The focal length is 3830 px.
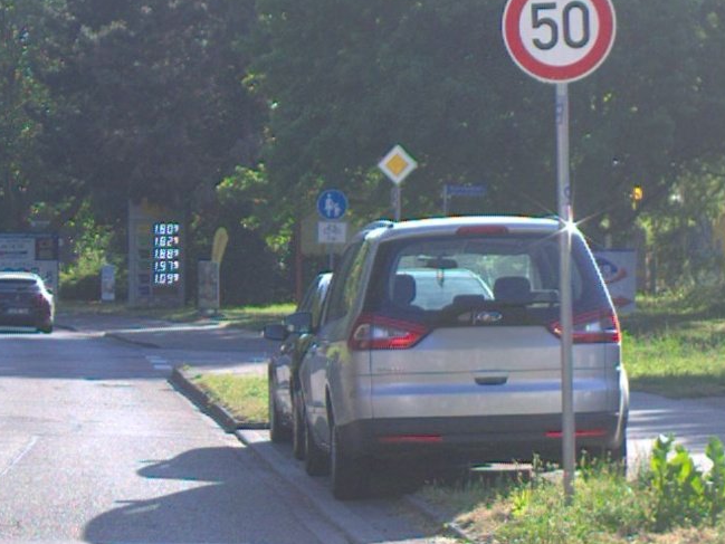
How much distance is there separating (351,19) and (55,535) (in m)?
60.4

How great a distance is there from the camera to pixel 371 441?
931 inches

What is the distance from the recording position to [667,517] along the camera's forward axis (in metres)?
19.1

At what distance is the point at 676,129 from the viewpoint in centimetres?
7611

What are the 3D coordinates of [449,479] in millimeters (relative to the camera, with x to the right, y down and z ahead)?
(565, 1345, 25013)

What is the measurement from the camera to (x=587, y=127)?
77.0 metres

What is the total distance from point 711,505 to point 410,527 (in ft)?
6.45

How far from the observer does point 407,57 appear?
78.2 m

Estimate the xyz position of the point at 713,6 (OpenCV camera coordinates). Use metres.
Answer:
(6.87, -5.18, 75.61)

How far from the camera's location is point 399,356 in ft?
75.8

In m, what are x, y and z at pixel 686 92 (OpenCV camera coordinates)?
(6.42, -3.55, 76.53)

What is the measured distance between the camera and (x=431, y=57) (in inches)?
3032

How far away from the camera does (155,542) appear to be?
63.8 feet

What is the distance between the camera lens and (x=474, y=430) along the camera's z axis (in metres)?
22.7
